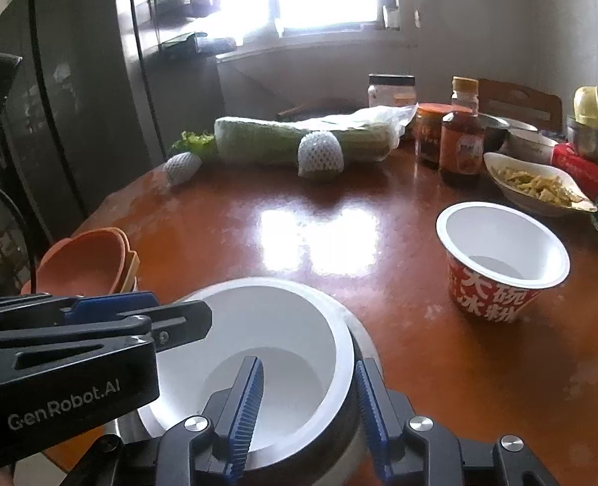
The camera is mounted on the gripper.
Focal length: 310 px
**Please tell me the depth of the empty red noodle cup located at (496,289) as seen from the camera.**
Approximately 164 millimeters

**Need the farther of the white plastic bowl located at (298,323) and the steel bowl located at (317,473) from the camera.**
The white plastic bowl

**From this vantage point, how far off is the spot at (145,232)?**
Approximately 374 millimeters

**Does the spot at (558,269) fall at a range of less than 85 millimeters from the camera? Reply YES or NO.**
NO

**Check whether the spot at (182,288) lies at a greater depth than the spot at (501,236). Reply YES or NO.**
YES

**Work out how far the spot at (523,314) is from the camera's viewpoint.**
Approximately 190 millimeters

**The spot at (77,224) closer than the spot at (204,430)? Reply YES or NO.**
NO

